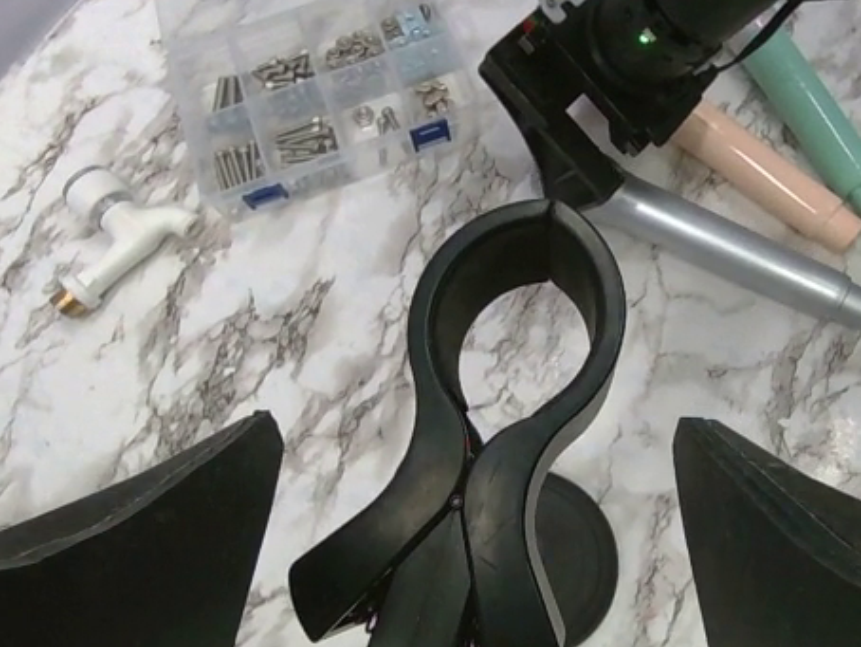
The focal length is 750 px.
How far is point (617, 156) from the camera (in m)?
0.521
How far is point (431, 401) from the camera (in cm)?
14.7
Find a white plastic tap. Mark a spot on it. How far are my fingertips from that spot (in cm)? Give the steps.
Where the fingertips would meet: pixel (481, 438), depth ≈ 14.9 cm
White plastic tap: pixel (97, 194), depth ≈ 50.0 cm
Forward = object depth − fingertip depth = 50.0 − 14.9 = 35.1 cm
Right of the fingertips ≈ -27.6 cm
Down from the fingertips ≈ -12.1 cm
Total distance = √(forward² + right² + down²) = √(35.1² + (-27.6)² + (-12.1)²) = 46.3 cm
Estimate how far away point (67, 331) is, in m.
0.506
